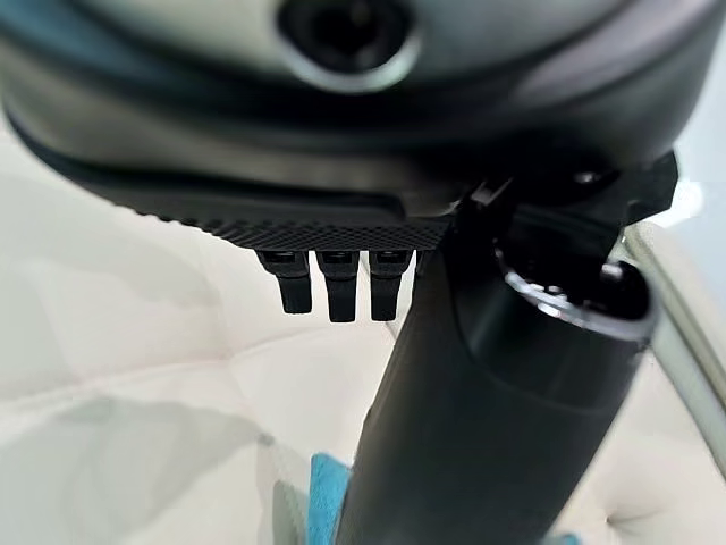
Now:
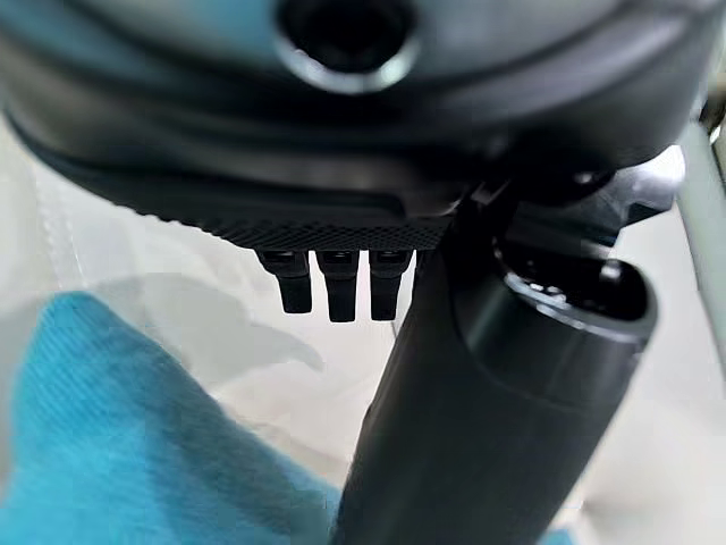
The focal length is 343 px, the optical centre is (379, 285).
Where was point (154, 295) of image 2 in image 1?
[309, 396]
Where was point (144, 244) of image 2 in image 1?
[299, 365]
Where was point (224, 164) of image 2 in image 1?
on the gripper
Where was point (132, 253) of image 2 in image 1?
[295, 372]
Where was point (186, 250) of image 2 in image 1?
[318, 363]
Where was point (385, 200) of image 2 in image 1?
on the gripper
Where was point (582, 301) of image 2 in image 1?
on the gripper
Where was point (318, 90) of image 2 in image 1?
on the gripper
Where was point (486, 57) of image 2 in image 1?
on the gripper
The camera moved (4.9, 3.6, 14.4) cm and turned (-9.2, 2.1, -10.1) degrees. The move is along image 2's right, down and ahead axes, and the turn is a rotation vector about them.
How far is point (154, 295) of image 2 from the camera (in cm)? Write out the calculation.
In image 1: (309, 396)
Lens distortion: small
Without the rotation = (309, 396) rotated by (9.2, -2.1, 10.1) degrees = (285, 324)
Disparity in x = 285 - 154 = 131 px
Pixels from centre = 285 - 379 = -94 px
Depth = (focal length × move right - pixels from centre × move ahead) / disparity = (343 × 4.9 - (-94) × 14.4) / 131 = (1680.7 - (-1353.6)) / 131 = 3034.3 / 131 = 23.2 cm
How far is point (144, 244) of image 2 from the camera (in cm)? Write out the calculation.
In image 1: (299, 365)
Lens distortion: small
Without the rotation = (299, 365) rotated by (9.2, -2.1, 10.1) degrees = (280, 293)
Disparity in x = 280 - 144 = 136 px
Pixels from centre = 280 - 379 = -99 px
Depth = (focal length × move right - pixels from centre × move ahead) / disparity = (343 × 4.9 - (-99) × 14.4) / 136 = (1680.7 - (-1425.6)) / 136 = 3106.3 / 136 = 22.8 cm
